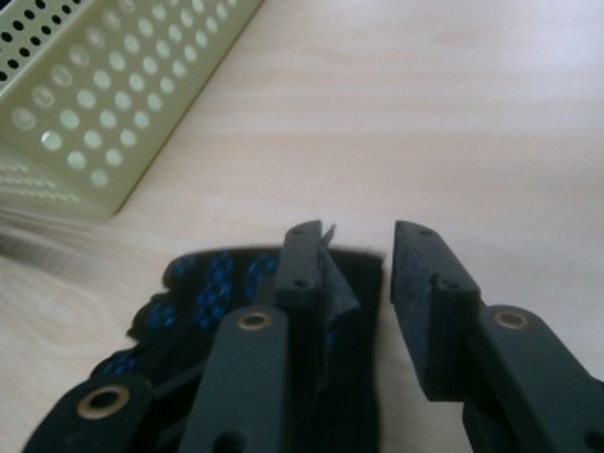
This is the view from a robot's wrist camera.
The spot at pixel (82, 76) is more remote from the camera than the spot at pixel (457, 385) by fifteen centimetres.
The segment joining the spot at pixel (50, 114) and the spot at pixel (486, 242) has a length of twenty-two centimetres.
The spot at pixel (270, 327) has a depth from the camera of seven centimetres.
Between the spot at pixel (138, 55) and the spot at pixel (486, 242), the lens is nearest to the spot at pixel (486, 242).
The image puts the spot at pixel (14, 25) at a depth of thirty-six centimetres.
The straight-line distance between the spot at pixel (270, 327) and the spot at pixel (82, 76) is twenty-one centimetres.
